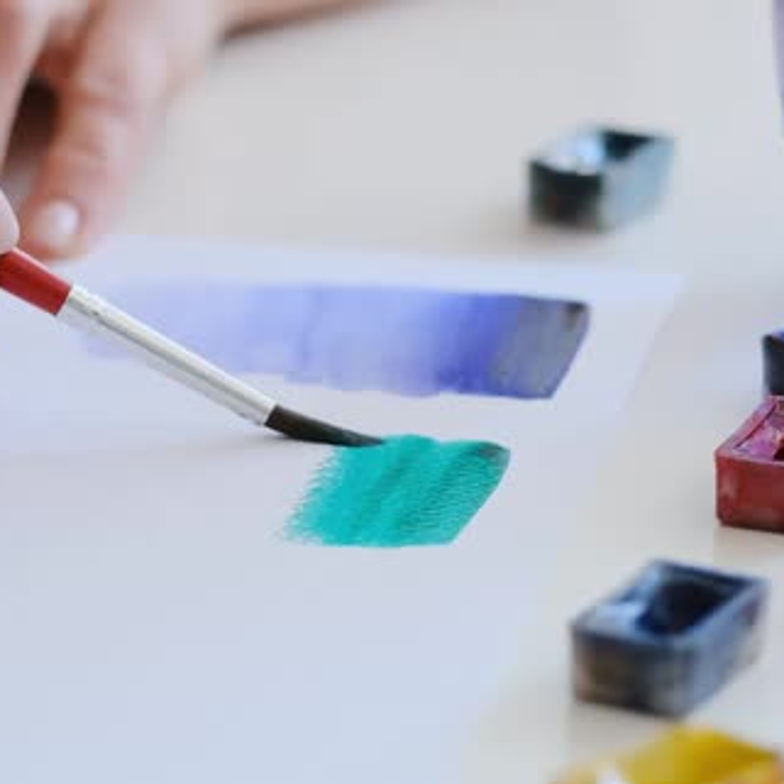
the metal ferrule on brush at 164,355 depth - 44.4 centimetres
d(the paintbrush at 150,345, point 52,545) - 4.1 centimetres
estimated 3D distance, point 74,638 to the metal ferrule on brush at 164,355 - 6.3 centimetres
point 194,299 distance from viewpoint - 48.8 centimetres
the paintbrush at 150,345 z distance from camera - 44.4 centimetres
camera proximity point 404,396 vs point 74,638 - Point 74,638
